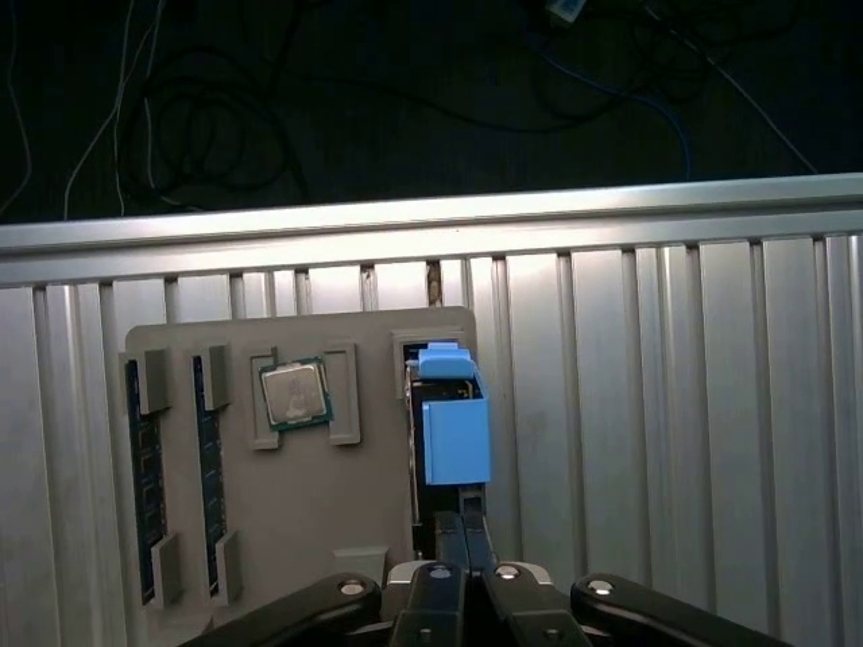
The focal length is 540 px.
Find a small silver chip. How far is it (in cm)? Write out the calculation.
Location: (294, 387)
Endpoints: (290, 364), (301, 425)
Apparent span = sqrt((301 - 290)^2 + (425 - 364)^2) = 62 px
True span ≈ 3.6 cm
Distance from the camera = focal length * true span / apparent span = 540 * 3.6 / 62 = 31.4 cm
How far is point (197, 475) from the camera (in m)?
0.289
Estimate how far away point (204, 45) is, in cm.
114.6
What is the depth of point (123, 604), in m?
0.325
